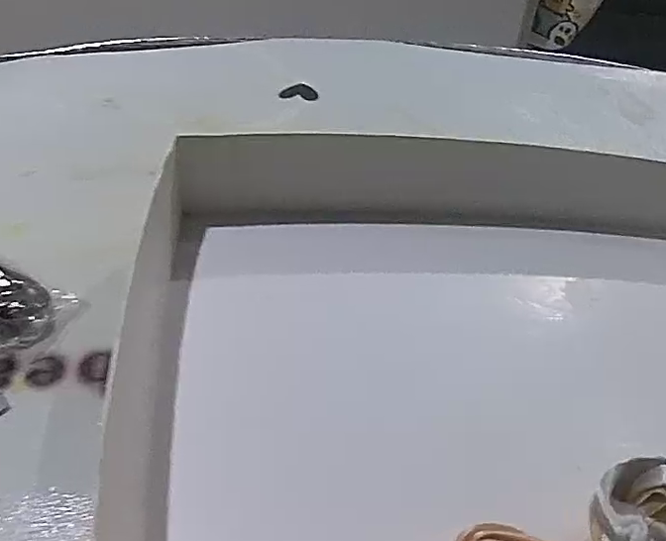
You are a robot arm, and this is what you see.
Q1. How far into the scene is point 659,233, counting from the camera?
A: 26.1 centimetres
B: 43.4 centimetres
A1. B: 43.4 centimetres

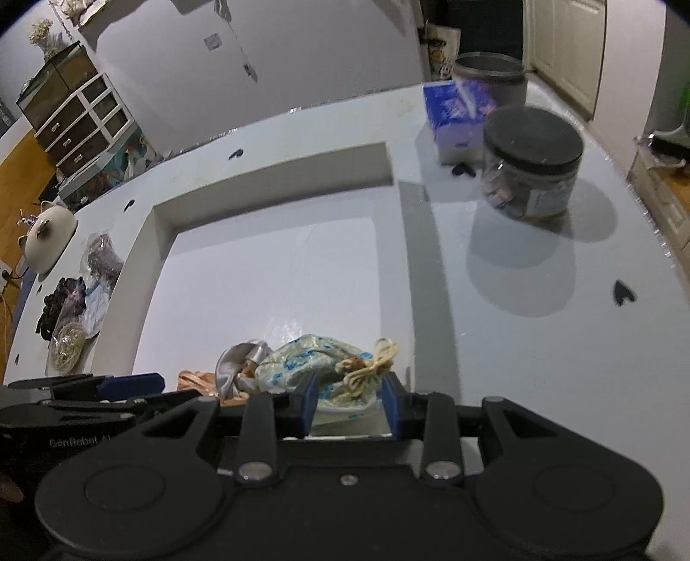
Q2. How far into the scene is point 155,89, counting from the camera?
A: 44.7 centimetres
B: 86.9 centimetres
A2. B: 86.9 centimetres

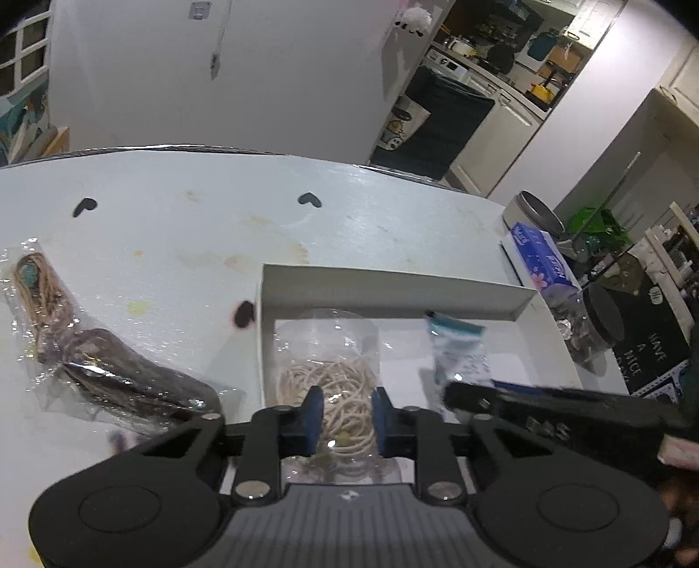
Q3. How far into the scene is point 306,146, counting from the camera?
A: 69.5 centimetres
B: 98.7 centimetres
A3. B: 98.7 centimetres

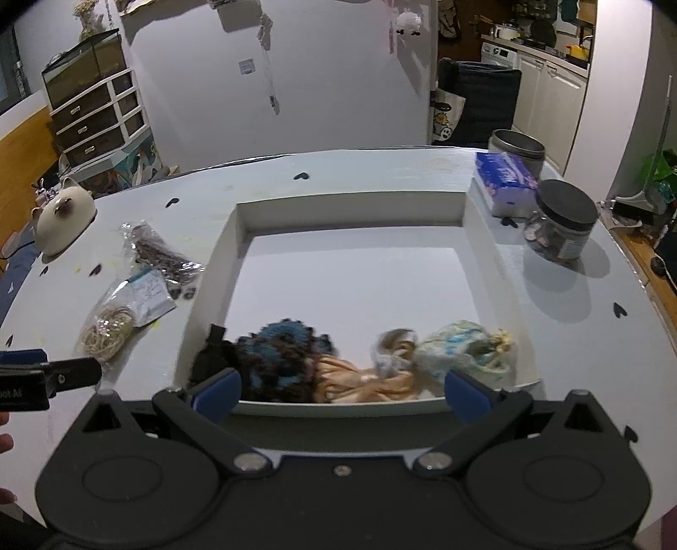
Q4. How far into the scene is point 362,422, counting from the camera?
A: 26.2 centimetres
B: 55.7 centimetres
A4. A: 26.2 centimetres

